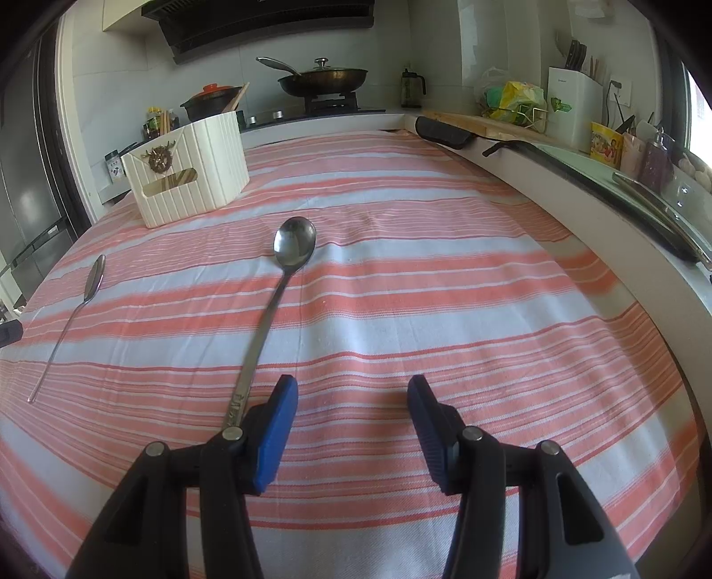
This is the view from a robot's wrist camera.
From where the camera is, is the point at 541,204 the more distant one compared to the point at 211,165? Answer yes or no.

No.

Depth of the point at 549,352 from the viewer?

12.5 centimetres.

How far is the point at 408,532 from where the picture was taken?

7.4 centimetres.

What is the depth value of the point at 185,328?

16.1 centimetres.

